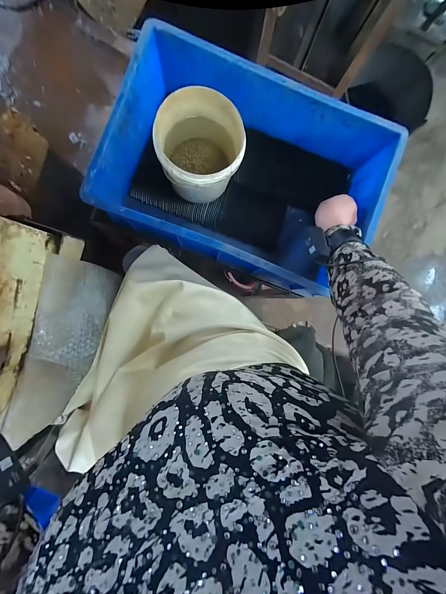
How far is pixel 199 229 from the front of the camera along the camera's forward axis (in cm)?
58.6

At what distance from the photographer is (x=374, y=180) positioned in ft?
1.68

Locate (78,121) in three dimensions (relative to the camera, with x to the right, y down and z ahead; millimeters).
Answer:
(-706, -858, 1211)

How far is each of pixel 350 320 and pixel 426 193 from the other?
5.019 feet

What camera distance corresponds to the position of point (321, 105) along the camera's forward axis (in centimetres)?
46.4

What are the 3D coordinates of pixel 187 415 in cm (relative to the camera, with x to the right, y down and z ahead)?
(-2.6, 8.6, 18.0)

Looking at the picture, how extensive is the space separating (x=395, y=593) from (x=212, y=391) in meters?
0.13

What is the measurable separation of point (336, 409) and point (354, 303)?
0.15 meters

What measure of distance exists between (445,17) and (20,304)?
2.41 metres

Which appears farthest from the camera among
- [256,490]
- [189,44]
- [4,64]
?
[4,64]

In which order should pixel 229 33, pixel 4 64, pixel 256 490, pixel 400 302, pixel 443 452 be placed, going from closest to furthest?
1. pixel 443 452
2. pixel 256 490
3. pixel 400 302
4. pixel 229 33
5. pixel 4 64

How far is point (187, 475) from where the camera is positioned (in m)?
0.16

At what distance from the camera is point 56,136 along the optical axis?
120.8 centimetres

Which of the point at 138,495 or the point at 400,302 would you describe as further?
the point at 400,302

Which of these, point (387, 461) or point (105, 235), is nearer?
point (387, 461)

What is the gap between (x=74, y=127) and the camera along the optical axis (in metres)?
1.21

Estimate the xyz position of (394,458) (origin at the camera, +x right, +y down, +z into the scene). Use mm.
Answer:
(84, 80, 122)

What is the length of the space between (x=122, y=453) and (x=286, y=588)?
0.12 m

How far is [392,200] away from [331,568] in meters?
1.67

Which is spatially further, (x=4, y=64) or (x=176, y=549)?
(x=4, y=64)

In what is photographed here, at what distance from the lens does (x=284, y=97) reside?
0.48 meters

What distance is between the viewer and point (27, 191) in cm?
64.1

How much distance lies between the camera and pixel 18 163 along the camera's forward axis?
58.3cm
